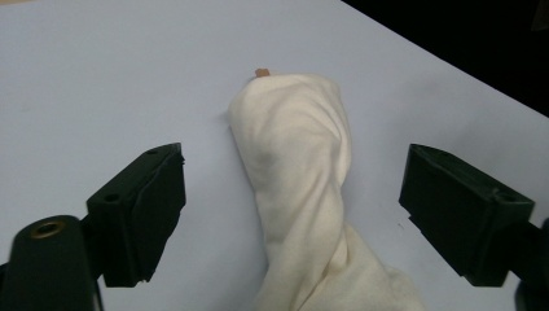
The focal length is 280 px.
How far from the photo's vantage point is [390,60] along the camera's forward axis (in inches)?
13.72

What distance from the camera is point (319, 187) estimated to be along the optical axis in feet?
0.459

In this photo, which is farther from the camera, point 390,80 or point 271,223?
point 390,80

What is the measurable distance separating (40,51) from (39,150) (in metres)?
0.111

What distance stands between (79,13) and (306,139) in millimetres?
275

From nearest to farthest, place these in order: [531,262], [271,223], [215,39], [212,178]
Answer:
[531,262] < [271,223] < [212,178] < [215,39]

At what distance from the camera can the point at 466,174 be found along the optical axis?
0.076 m

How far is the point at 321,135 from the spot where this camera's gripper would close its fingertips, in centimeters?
5.4

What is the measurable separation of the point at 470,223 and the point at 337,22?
1.230 feet

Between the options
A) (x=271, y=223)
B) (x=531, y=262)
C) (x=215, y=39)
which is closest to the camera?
(x=531, y=262)

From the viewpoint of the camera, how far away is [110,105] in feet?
0.693

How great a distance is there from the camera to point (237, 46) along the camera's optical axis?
0.296 metres

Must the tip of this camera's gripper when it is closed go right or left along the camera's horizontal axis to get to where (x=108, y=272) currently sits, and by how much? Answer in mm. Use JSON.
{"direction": "left", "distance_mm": 49}

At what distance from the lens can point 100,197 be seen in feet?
0.212

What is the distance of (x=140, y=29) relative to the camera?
28.0 cm

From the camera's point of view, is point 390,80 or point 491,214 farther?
point 390,80

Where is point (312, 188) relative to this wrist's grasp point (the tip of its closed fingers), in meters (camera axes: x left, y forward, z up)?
(-0.009, 0.028, -0.010)

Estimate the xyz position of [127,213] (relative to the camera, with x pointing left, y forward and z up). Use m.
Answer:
(0.034, 0.064, -0.013)

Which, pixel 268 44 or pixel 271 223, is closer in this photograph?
pixel 271 223

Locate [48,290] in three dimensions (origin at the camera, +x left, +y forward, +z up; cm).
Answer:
(3.8, 4.7, -2.3)

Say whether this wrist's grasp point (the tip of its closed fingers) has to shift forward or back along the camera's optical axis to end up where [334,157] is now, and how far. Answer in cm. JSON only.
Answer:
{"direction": "forward", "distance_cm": 4.7}

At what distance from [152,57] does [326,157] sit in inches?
7.77

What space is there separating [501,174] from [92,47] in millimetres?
389

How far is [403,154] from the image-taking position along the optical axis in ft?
0.800

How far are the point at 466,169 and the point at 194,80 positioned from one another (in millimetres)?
220

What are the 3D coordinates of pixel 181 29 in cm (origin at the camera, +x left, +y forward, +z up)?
(9.6, 29.4, 13.3)

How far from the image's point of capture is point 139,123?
206mm
